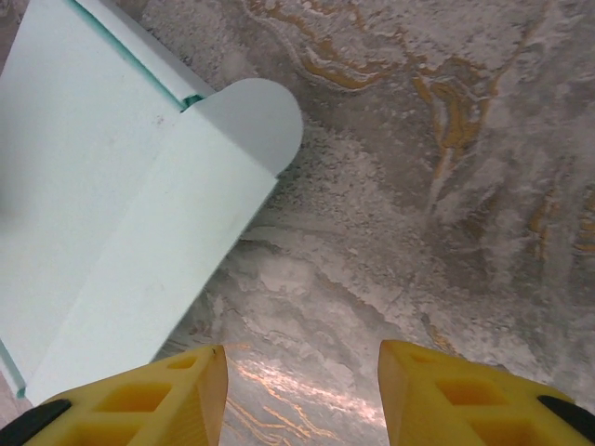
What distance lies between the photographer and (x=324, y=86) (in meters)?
0.14

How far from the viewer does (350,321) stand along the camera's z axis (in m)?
0.14

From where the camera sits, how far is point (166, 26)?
172mm

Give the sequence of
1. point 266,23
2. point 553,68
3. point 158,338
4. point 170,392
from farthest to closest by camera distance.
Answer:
point 266,23 > point 158,338 > point 553,68 > point 170,392

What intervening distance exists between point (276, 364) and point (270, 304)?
0.03 m

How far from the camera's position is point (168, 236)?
120 mm

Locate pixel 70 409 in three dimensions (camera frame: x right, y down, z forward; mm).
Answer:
(-40, 32, 62)

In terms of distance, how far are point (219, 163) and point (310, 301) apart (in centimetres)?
6.5

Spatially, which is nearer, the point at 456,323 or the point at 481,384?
the point at 481,384

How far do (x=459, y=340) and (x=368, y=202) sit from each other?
0.06 metres

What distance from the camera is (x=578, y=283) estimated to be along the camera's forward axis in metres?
0.10

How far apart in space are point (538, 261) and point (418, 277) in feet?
0.12

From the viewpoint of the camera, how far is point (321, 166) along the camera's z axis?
140 mm

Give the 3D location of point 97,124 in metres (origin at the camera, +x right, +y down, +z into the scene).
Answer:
(-0.075, -0.037, 0.135)

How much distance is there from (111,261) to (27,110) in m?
0.08

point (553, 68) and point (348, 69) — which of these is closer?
point (553, 68)

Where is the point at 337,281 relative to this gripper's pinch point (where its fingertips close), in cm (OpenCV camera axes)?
(1.3, -1.4, 4.5)

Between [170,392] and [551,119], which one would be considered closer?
[170,392]

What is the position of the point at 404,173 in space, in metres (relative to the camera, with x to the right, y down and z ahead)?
(0.037, -0.017, 0.126)

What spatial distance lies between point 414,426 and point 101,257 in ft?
0.39

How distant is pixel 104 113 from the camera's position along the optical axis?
13.3cm

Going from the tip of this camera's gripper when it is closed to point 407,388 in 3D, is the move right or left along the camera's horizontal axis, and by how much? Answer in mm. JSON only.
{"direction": "right", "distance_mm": 21}

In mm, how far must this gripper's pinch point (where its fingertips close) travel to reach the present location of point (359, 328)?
46

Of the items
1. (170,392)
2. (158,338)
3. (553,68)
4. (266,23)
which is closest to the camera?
(170,392)

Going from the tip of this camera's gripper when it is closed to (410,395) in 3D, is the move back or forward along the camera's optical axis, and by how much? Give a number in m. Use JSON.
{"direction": "back", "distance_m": 0.024}

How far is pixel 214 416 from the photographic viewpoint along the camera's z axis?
0.08 m

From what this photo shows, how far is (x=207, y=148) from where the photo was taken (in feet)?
0.37
